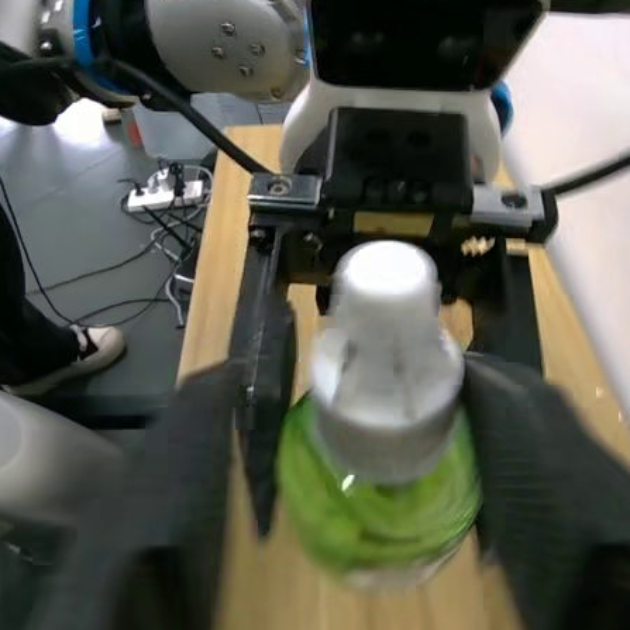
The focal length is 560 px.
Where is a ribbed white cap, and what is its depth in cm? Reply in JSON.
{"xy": [385, 377], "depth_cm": 9.0}
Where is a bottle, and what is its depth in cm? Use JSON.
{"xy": [377, 457], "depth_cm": 9.5}
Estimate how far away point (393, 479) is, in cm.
9.8
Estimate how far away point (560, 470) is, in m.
0.067
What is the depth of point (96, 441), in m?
0.475
